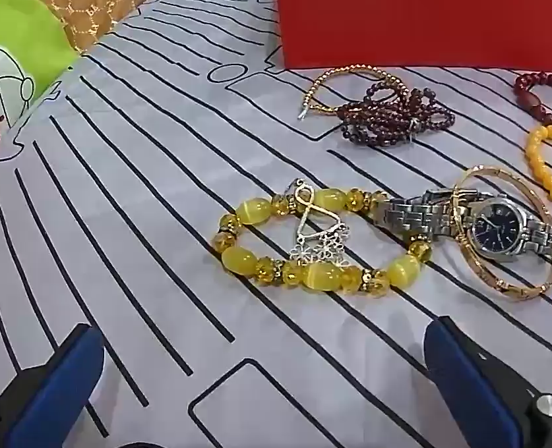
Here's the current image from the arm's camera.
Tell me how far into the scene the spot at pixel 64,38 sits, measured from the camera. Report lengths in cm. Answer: 35.3 cm.
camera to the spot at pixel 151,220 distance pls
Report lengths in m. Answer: 0.173 m.
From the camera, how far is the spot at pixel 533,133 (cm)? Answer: 17.9 cm.
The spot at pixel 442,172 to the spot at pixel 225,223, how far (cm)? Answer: 10.0 cm.
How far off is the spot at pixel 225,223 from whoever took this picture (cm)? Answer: 16.2 cm.
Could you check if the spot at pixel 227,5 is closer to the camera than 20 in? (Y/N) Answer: Y.
